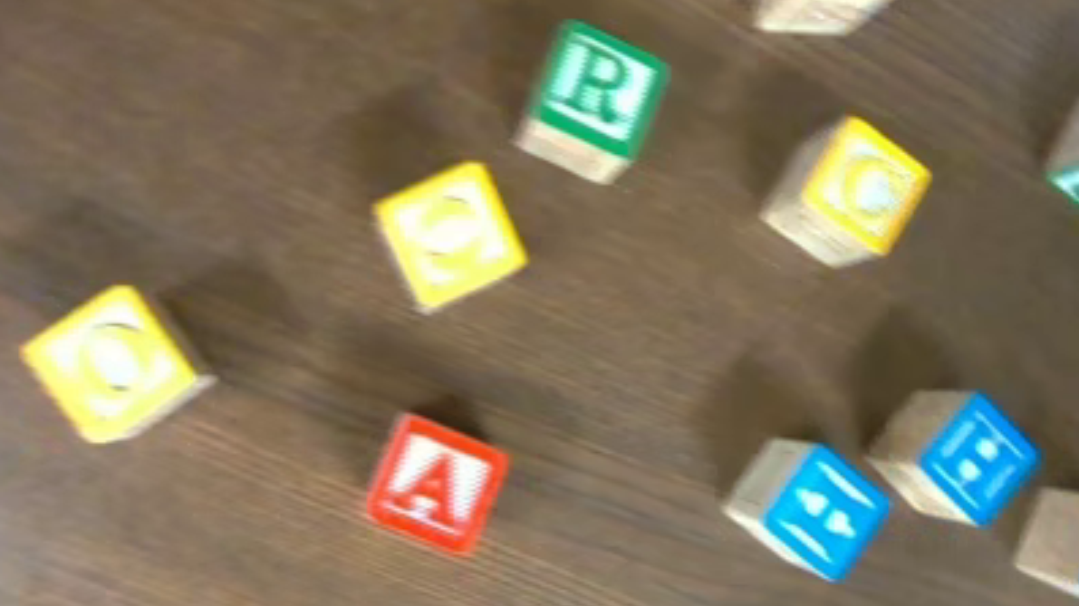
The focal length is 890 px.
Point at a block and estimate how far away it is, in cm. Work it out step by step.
Pixel: (115, 365)
Endpoints: (60, 406), (172, 324)
Span in pixels = √((172 - 60)² + (406 - 324)²) = 139 px
True span ≈ 3.4 cm
Depth = focal length · true span / span in pixels = 890 · 3.4 / 139 = 21.8 cm
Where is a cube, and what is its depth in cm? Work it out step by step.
Pixel: (803, 501)
Endpoints: (750, 465), (866, 545)
Span in pixels = √((866 - 750)² + (545 - 465)²) = 141 px
True span ≈ 4.2 cm
Depth = focal length · true span / span in pixels = 890 · 4.2 / 141 = 26.5 cm
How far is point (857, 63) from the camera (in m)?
0.286
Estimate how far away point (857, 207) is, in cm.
25.6
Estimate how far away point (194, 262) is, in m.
0.255
